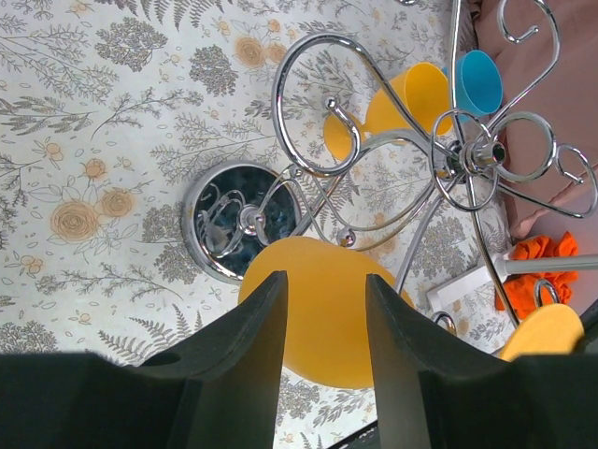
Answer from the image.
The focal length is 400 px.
Q: Now determine: point (33, 238) or point (533, 272), which is farther from the camera?
A: point (533, 272)
Q: Find the depth of point (210, 181).
A: ~18.1 in
Q: What's the depth of point (491, 20) in this frame?
A: ~28.1 in
Q: How far does the camera sit from point (383, 21)?
A: ~25.5 in
Q: Estimate depth: point (7, 272).
A: ~14.8 in
Q: Tell me the distance from the camera to point (485, 220).
A: ~28.8 in
Q: What is the Euclidean distance between point (533, 272) and point (491, 20)?
A: ~18.4 in
Q: Estimate the real-world distance between point (210, 181) and point (7, 272).
A: ~7.9 in
